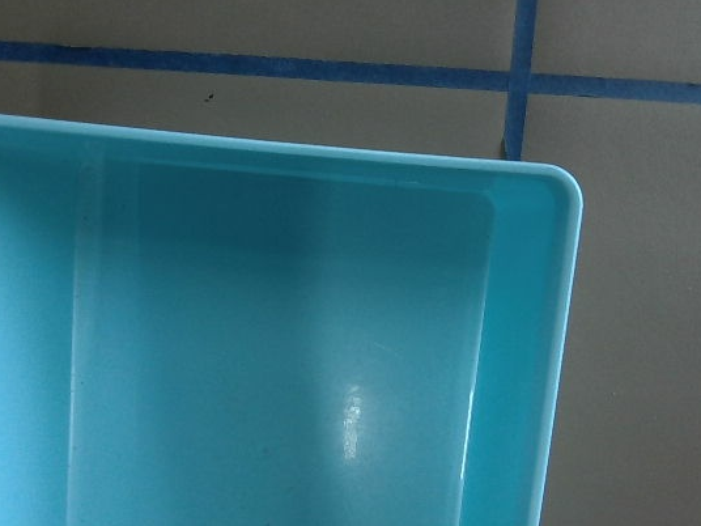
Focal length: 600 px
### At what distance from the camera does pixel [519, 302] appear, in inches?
Close to 11 inches.

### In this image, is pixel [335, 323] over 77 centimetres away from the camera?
No

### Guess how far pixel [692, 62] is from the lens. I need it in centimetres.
Pixel [692, 62] sits about 31 centimetres away.

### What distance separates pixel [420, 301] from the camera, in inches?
13 inches or so.

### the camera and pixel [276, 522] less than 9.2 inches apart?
No

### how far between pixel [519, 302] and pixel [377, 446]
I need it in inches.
About 5 inches.

